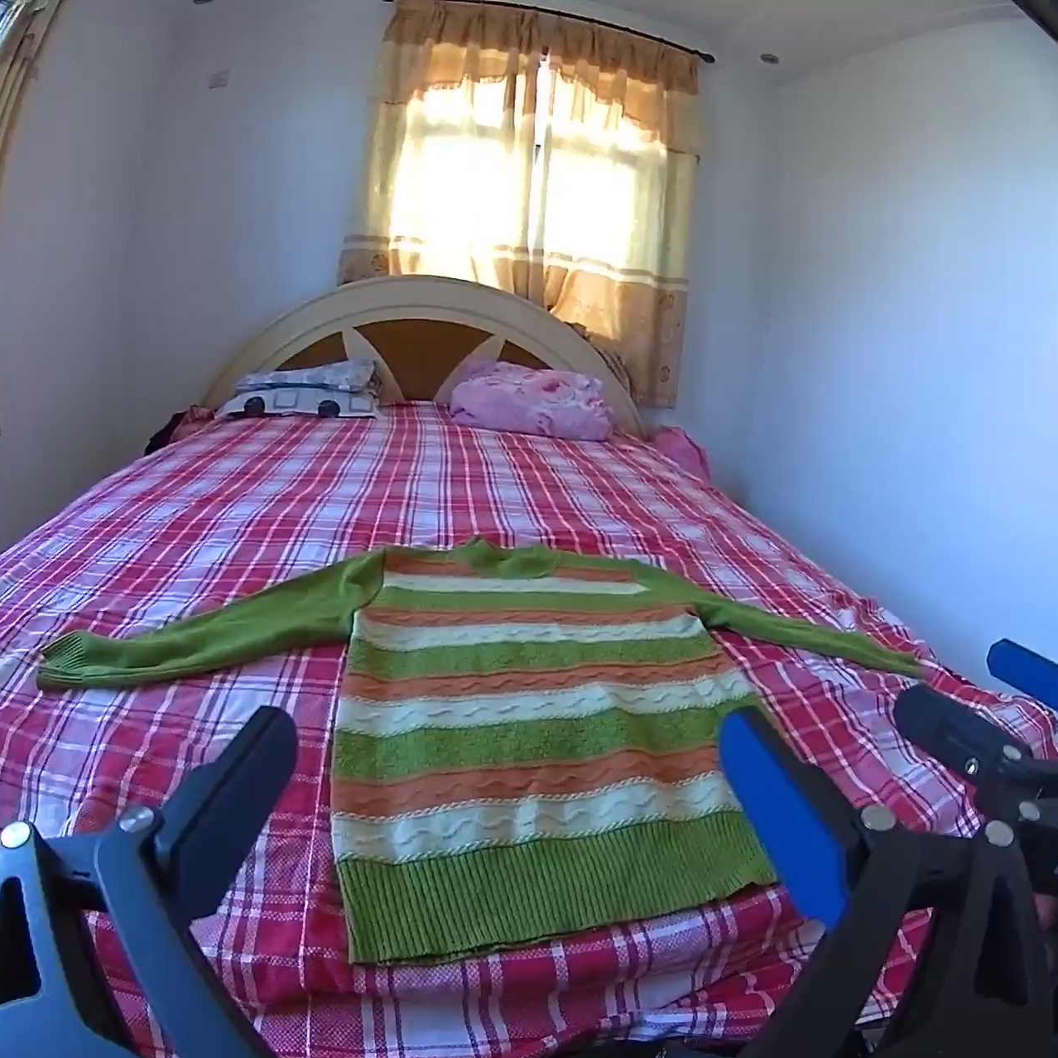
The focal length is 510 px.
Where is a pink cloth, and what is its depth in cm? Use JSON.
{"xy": [512, 397], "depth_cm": 168.7}
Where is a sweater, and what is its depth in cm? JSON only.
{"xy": [526, 779], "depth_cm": 36.6}
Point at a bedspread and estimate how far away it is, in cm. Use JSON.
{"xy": [246, 506], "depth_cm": 82.6}
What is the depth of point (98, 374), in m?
1.515
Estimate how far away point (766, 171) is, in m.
1.705
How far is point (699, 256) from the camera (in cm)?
190.5
